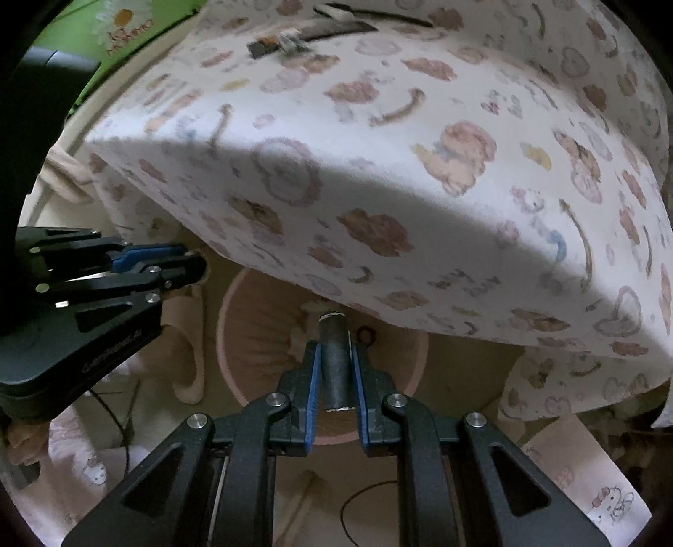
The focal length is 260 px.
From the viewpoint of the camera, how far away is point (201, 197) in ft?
0.50

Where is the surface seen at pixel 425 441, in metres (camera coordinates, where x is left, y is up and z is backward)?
(-0.024, -0.042, -0.057)

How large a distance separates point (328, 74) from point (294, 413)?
0.519 feet

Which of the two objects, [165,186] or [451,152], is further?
[165,186]

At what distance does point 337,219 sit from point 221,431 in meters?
0.09

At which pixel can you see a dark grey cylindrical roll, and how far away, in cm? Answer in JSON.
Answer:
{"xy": [335, 365], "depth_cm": 11.4}

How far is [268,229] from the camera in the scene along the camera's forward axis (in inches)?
6.07

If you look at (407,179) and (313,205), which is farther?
(313,205)

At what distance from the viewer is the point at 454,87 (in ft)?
0.32

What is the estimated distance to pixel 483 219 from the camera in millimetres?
75

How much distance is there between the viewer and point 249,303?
331 mm

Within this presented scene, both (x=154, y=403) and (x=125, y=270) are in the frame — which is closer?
(x=125, y=270)

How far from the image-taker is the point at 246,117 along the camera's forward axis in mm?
99

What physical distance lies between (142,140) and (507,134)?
20.8cm

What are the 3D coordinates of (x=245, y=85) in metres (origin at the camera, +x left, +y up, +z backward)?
(0.053, 0.116, -0.111)

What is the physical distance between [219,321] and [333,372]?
0.742ft

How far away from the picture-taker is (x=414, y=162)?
8.2 cm

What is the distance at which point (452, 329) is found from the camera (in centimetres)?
18.9
